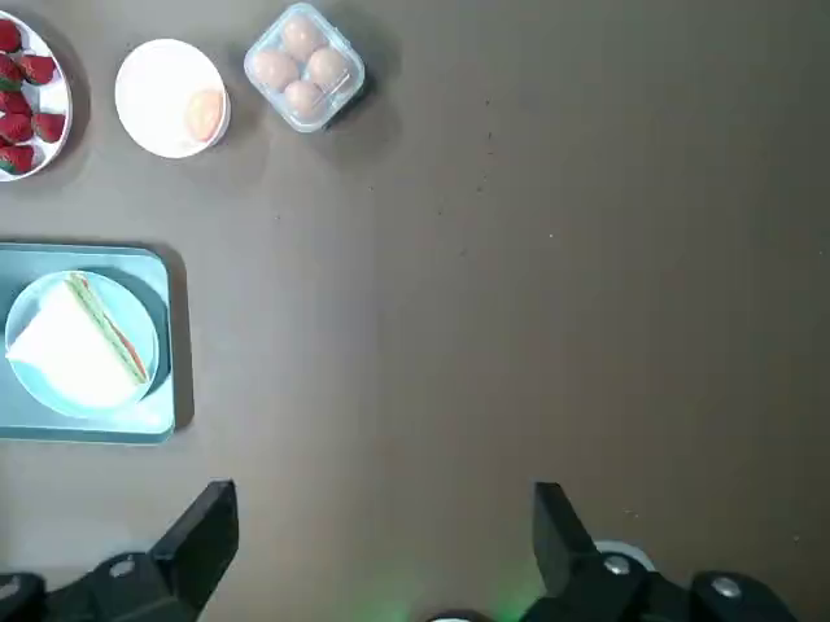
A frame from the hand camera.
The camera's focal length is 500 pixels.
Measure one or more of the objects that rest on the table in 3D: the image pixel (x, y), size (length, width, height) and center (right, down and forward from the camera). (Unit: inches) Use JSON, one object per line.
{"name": "white plate", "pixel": [154, 84], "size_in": [4.6, 4.6, 1.4], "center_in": [-10.4, -9.1, 21.9]}

